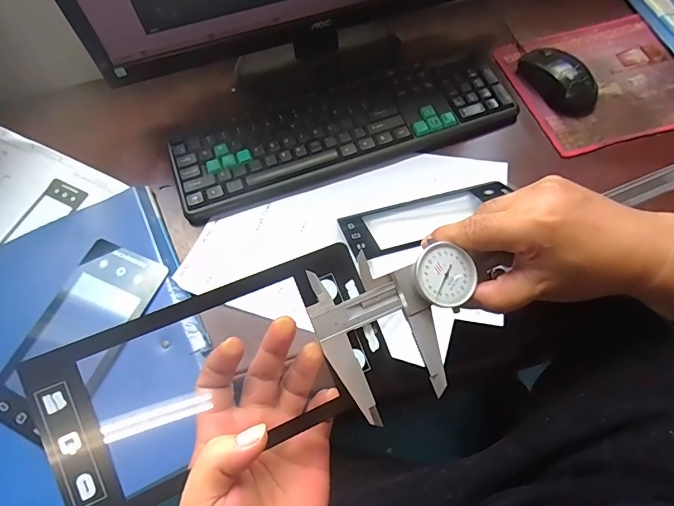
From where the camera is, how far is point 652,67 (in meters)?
0.591

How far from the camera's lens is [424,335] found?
29.3 cm

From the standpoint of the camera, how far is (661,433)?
0.468 metres

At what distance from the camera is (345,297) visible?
0.934 feet

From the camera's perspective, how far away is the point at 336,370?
0.892 feet

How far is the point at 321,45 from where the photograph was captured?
61.0 centimetres

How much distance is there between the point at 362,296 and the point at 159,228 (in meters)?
0.313

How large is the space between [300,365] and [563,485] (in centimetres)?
30.4

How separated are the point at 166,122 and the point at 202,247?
21.8 centimetres

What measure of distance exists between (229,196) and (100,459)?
32.7cm

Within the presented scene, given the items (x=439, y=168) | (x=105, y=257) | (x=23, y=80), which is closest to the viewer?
(x=105, y=257)

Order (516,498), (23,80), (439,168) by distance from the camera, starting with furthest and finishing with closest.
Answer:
1. (23,80)
2. (439,168)
3. (516,498)

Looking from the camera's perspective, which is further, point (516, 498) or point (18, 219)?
point (18, 219)

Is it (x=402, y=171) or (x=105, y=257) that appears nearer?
(x=105, y=257)

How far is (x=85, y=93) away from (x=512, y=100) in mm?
628

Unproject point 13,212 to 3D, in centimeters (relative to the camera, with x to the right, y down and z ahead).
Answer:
(-38.2, -4.8, 51.4)

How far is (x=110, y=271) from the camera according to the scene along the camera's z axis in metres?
0.471

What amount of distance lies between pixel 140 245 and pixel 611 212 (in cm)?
44.2

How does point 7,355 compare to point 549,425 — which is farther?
point 549,425

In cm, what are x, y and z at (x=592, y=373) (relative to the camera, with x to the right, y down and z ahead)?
(38.7, 18.3, 66.1)

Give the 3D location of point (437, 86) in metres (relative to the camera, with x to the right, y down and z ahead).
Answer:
(0.131, -0.216, 0.565)

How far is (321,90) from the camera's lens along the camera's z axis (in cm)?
57.5

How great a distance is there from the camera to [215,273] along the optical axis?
477 millimetres
